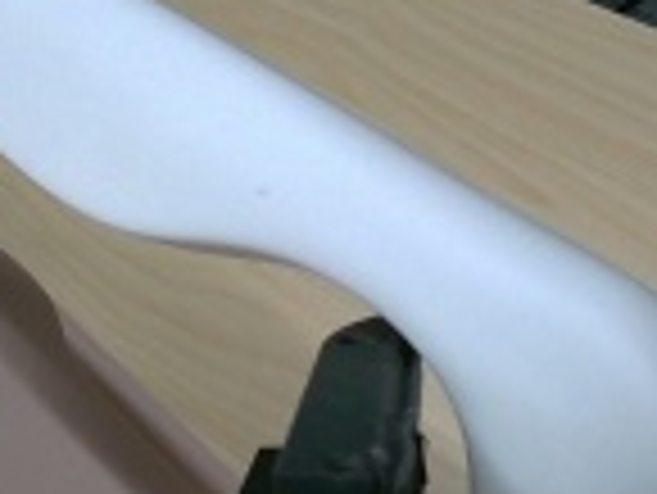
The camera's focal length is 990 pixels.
Pixel column 151, row 387 vs the white handle at column 568, row 450, which is nearer the lens?
the white handle at column 568, row 450
From the camera's point of view, is pixel column 618, row 455 more than 5 cm away? Return a boolean.
true
Would you say pixel column 545, row 441 or pixel column 410, row 97 is farther from the camera?
pixel column 410, row 97
From pixel column 178, row 333, how far is the white handle at column 568, row 450?
~35.9 cm
